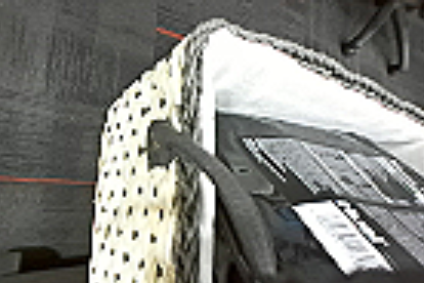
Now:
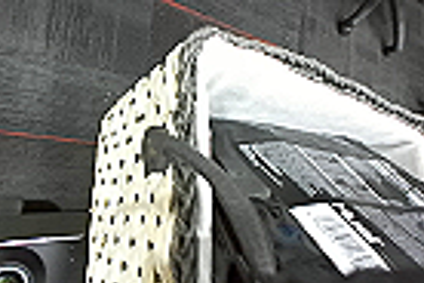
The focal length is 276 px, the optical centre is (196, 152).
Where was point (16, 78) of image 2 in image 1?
[15, 121]
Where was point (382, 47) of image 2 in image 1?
[387, 66]
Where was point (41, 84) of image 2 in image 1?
[41, 126]
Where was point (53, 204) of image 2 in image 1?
[53, 250]
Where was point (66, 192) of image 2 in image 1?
[66, 237]
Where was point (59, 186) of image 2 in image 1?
[60, 231]
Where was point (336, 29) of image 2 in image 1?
[339, 50]
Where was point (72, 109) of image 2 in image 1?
[72, 149]
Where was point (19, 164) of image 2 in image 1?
[18, 210]
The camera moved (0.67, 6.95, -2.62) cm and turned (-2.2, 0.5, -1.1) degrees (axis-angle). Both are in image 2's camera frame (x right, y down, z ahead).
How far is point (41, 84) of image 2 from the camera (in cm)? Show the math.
In image 1: (41, 126)
Lens distortion: small
With the camera's turn undone = (41, 126) rotated by (2.2, -0.5, 1.1) degrees = (38, 112)
Disparity in y = 112 − 84 = 28 px
Pixels from centre = 112 − 152 = -40 px
Depth = (focal length × move down − pixels from centre × move ahead) ÷ disparity = (276 × 6.95 − (-40) × (-2.62)) ÷ 28 = (1918.2 − 104.8) ÷ 28 = 1813.4 ÷ 28 = 64.8 cm
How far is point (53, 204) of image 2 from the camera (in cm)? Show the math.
In image 1: (53, 250)
Lens distortion: small
With the camera's turn undone = (53, 250) rotated by (2.2, -0.5, 1.1) degrees = (50, 236)
Disparity in y = 236 − 204 = 32 px
Pixels from centre = 236 − 152 = 84 px
Depth = (focal length × move down − pixels from centre × move ahead) ÷ disparity = (276 × 6.95 − 84 × (-2.62)) ÷ 32 = (1918.2 − (-220.08)) ÷ 32 = 2138.28 ÷ 32 = 66.8 cm
